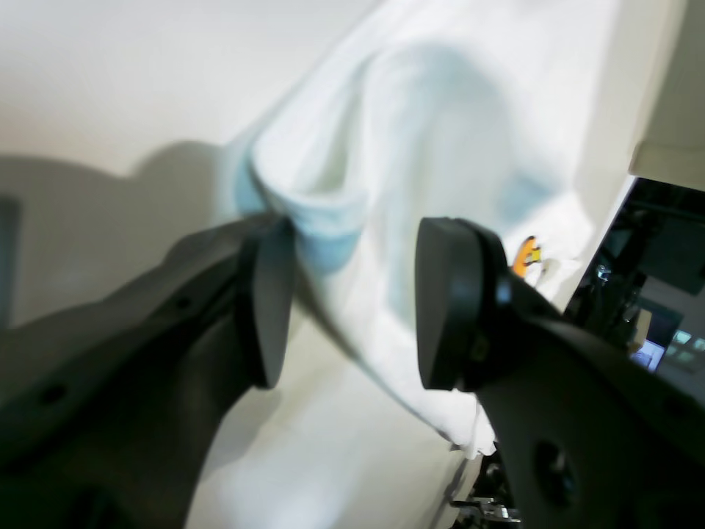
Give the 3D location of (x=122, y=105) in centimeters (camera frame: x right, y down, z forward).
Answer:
(-5.1, -3.5, 9.0)

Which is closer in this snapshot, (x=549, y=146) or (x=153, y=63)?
(x=153, y=63)

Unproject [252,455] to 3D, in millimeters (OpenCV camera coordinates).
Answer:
(-42, 80, 169)

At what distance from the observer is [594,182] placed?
505 mm

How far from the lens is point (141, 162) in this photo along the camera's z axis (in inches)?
3.84

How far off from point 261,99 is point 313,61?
0.022 m

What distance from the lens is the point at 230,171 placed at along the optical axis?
11.6cm

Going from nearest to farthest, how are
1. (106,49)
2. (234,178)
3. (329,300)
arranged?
(106,49), (234,178), (329,300)

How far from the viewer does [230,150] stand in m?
0.113

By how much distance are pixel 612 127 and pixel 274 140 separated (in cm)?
50.3

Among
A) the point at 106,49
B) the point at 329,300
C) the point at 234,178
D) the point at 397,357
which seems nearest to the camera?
the point at 106,49

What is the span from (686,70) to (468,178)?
544 millimetres

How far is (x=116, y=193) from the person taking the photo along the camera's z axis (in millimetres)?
96

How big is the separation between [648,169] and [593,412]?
2.509 feet

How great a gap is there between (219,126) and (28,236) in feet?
0.166

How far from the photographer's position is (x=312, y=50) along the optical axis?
0.121m

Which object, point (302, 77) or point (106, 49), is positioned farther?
point (302, 77)

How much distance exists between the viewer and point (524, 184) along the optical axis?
305 mm

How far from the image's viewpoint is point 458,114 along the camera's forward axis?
0.196 m

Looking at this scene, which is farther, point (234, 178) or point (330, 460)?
point (330, 460)

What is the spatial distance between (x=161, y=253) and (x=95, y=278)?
16mm

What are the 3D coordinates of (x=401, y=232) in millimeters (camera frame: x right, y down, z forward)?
(24, -16, 194)

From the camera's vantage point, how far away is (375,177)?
0.165 m
